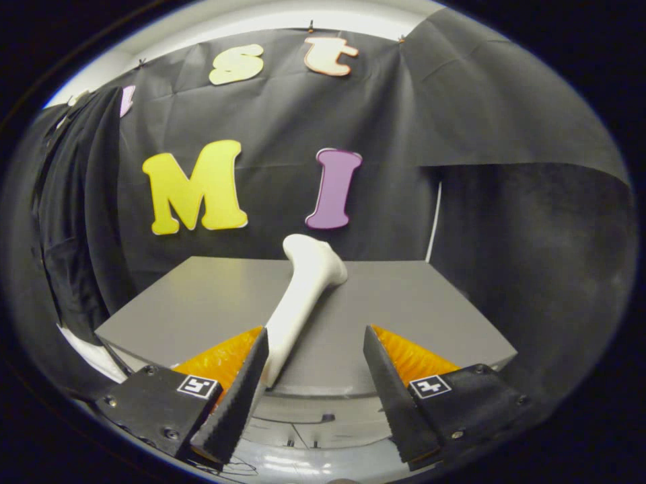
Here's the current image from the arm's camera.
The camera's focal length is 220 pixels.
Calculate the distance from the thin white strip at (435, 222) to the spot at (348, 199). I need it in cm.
30.2 centimeters

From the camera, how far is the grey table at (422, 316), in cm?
22.1 centimeters

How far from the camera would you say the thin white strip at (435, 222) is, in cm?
65.3 centimeters

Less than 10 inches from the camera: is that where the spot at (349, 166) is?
no

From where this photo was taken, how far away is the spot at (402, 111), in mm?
543 millimeters

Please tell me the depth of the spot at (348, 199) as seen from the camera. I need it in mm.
679 millimeters

